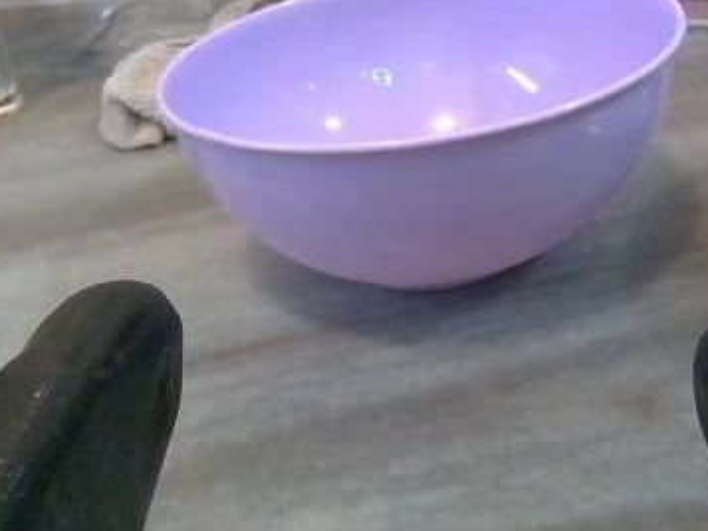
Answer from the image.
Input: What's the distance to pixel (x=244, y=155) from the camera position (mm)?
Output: 181 millimetres
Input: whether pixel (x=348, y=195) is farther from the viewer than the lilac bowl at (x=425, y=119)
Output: Nope
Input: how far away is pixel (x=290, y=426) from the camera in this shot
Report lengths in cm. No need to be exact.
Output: 19 centimetres
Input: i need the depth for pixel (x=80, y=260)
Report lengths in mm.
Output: 282 millimetres
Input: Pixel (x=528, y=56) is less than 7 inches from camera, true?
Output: Nope
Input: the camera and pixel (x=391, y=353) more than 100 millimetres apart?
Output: Yep
